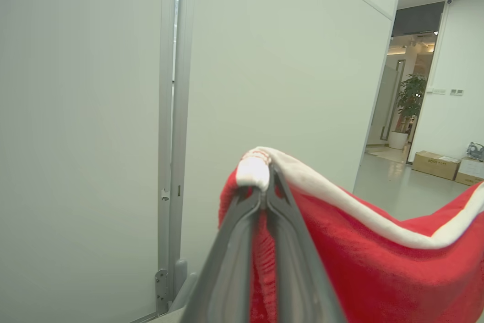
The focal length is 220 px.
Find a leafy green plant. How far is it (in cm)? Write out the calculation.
Pixel: (413, 86)
Endpoints: (401, 132), (416, 73)
Span in the image = √((416 - 401)² + (132 - 73)²) = 61 px
Physical span ≈ 108.2 cm
Depth = focal length · physical span / span in the image = 220 · 108.2 / 61 = 390.2 cm
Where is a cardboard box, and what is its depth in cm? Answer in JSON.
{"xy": [440, 165], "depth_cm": 282.0}
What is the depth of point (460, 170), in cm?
263.9
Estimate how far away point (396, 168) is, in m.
3.154
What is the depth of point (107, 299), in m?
0.562
